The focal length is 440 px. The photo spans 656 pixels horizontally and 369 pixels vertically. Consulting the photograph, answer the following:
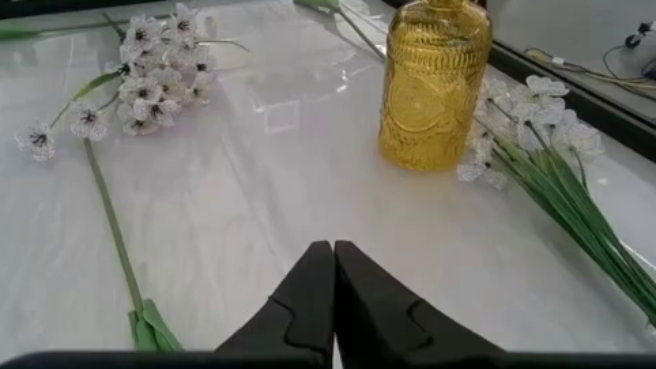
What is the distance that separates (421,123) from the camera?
0.301m

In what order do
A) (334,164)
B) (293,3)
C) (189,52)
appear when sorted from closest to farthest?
(334,164) → (189,52) → (293,3)

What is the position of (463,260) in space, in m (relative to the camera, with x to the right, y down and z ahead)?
(0.075, 0.042, 0.251)

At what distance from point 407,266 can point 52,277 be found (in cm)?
19.5

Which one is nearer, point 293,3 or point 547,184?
point 547,184

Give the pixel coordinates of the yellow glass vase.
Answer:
(436, 70)

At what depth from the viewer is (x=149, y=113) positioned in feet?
1.121

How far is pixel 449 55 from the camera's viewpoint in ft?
0.885

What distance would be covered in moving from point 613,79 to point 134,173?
2636 millimetres

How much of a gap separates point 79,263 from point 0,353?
0.058 metres

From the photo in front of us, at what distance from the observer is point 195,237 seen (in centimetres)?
25.6

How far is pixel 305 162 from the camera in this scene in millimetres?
318

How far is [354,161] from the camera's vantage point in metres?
0.321

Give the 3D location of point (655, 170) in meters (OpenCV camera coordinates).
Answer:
(0.227, -0.009, 0.323)

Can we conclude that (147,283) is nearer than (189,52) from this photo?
Yes

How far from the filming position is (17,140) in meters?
0.330

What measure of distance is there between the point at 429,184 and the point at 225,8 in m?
0.421

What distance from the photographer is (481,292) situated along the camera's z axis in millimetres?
235
